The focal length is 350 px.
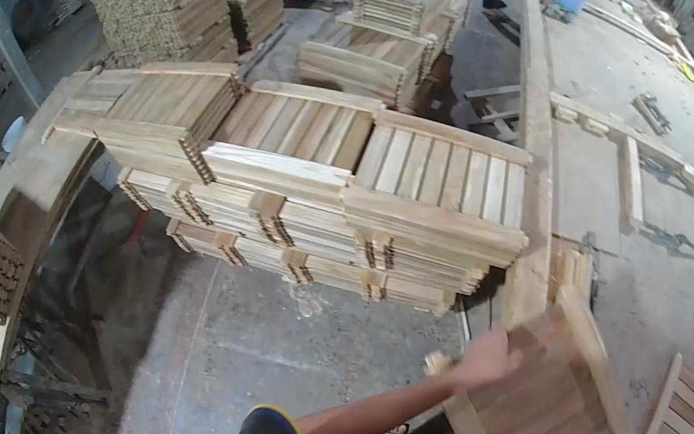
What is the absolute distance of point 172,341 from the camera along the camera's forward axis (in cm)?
140.1

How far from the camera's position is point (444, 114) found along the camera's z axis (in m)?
1.935

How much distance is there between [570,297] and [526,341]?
0.364 feet

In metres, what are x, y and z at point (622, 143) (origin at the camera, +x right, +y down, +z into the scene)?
(0.973, -0.304, 0.957)

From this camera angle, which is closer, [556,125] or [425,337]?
[556,125]

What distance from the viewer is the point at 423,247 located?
83.3 cm

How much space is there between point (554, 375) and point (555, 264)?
0.445 meters

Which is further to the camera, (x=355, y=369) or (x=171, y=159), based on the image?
(x=355, y=369)

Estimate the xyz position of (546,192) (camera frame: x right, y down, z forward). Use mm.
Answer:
(541, -80, 848)

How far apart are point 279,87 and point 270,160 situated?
27.3 centimetres

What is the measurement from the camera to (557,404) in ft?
1.428

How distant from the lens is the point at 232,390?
1336 mm

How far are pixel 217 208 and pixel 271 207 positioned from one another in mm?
217

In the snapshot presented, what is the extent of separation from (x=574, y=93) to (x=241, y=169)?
4.014 feet

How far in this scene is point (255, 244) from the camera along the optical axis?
1.275 metres

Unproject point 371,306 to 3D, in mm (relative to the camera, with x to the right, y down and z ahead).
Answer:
(102, 384, 1466)

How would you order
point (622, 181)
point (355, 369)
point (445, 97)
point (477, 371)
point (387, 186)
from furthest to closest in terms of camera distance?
point (445, 97)
point (355, 369)
point (622, 181)
point (387, 186)
point (477, 371)

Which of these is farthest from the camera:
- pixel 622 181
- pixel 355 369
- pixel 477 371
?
pixel 355 369

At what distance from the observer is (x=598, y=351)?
1.462 feet

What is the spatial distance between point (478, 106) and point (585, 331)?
5.821 feet

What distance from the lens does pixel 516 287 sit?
742mm

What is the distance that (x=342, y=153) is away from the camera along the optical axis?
2.784 feet

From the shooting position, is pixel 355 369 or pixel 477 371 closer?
pixel 477 371
